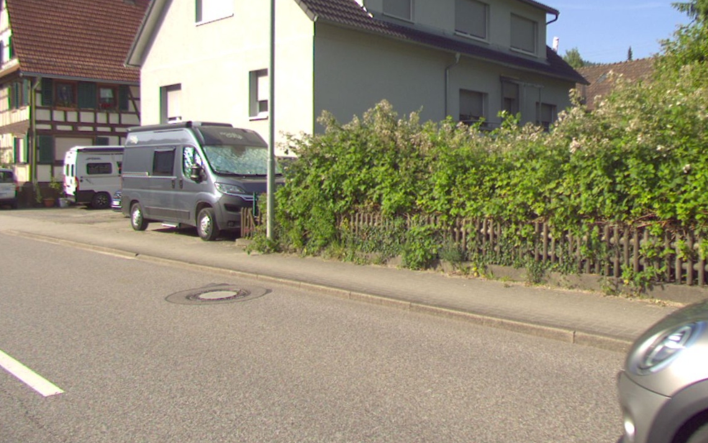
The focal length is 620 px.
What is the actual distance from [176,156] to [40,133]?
61.0 ft

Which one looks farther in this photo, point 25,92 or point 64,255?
point 25,92

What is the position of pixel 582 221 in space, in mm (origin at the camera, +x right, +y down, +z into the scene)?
(2621, 12, 6859)

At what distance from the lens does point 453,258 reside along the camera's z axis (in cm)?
822

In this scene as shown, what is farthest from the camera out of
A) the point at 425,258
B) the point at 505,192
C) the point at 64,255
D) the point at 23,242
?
the point at 23,242

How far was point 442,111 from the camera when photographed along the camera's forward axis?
18144 mm

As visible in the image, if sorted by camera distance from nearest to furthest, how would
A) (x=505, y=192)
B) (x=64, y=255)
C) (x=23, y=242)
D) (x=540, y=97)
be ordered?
(x=505, y=192)
(x=64, y=255)
(x=23, y=242)
(x=540, y=97)

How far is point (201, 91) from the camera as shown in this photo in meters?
18.3

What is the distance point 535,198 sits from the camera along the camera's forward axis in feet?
24.1

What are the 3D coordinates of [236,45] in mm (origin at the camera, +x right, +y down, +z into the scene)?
(-3133, -4610, 16923)

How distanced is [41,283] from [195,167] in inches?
167

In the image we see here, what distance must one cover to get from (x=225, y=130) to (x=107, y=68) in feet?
64.6

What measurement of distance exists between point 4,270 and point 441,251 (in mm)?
7476

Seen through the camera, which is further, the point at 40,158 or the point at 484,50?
the point at 40,158

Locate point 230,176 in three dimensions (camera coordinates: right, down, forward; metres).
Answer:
(-2.54, -0.94, 13.43)

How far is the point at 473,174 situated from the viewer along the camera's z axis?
27.1 feet

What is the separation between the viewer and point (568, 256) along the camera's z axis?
7020 mm

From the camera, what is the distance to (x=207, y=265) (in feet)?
33.9

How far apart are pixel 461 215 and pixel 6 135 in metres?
30.9

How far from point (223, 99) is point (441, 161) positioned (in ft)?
32.8

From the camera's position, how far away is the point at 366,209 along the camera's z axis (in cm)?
978

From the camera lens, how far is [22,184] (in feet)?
99.4

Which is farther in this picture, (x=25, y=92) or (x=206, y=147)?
(x=25, y=92)
